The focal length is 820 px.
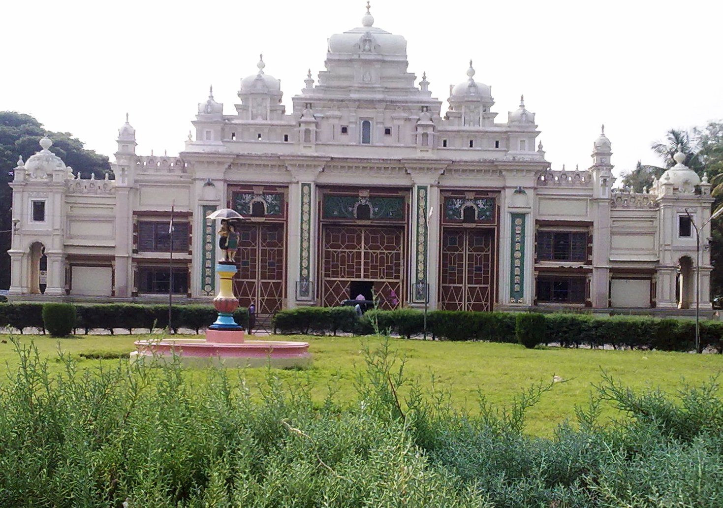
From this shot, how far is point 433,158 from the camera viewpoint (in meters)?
37.8

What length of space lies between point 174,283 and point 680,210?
24025 millimetres

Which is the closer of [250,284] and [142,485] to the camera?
[142,485]

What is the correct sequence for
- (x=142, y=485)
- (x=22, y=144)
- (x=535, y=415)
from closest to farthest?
1. (x=142, y=485)
2. (x=535, y=415)
3. (x=22, y=144)

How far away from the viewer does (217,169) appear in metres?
37.8

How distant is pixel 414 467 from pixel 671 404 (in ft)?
12.3

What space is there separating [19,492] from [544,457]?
152 inches

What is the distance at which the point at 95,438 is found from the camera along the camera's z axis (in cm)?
639

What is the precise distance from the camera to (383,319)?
28.7m

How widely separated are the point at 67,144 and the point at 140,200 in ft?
77.6

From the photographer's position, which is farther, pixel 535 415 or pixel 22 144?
pixel 22 144

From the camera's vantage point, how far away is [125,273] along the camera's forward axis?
3800 cm

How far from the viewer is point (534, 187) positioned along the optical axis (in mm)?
38219

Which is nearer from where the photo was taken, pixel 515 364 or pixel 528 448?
pixel 528 448

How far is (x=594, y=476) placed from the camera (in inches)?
257

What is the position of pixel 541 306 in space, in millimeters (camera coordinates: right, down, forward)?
(8342, 2457, 38094)

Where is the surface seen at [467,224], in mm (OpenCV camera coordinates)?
(4957, -1365, 38250)

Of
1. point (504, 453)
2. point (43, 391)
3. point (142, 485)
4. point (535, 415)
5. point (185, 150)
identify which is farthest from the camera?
point (185, 150)

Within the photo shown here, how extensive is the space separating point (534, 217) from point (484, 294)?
428cm

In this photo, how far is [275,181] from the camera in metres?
38.2

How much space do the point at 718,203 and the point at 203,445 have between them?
43939 millimetres

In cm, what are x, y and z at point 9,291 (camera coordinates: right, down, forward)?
(-1619, 173, 3769)

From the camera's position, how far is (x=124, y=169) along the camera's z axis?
125ft
